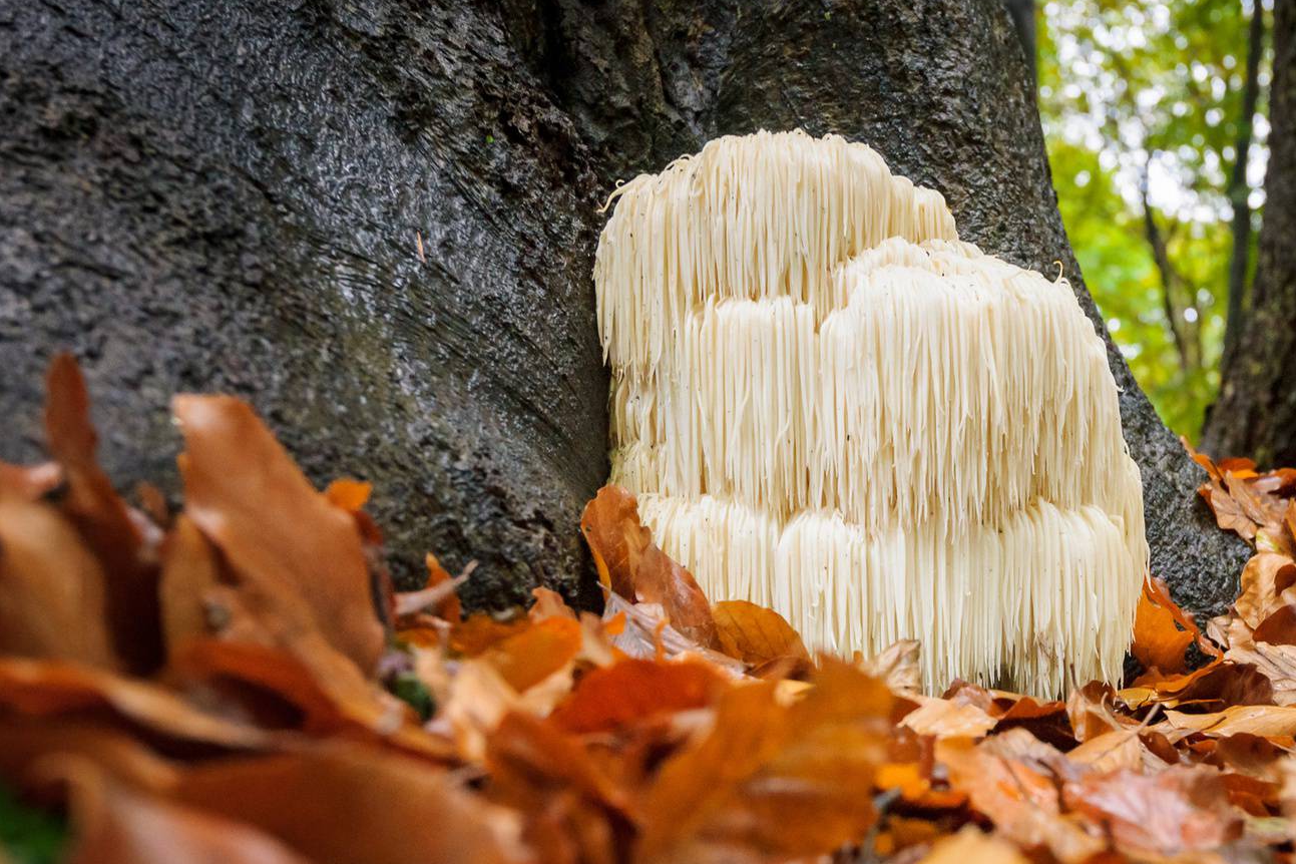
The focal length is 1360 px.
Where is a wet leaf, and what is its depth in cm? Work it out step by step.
Position in the image: (278, 531)
Edges: (181, 396), (374, 666)
Size in the image = √((374 − 181)² + (666 − 396)²) = 332 px
True size ≈ 8.1 cm
Depth = focal length × true size ÷ size in the image = 1360 × 8.1 ÷ 332 = 33.2 cm
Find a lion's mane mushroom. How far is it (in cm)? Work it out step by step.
Position in the image: (868, 416)
Edges: (622, 188), (1123, 658)
Size in the image = √((1123 − 622)² + (658 − 188)²) = 687 px
True size ≈ 26.8 cm
Depth = focal length × true size ÷ size in the image = 1360 × 26.8 ÷ 687 = 53.1 cm
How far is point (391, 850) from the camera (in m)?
0.244
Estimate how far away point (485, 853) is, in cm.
24.5
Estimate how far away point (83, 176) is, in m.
0.418
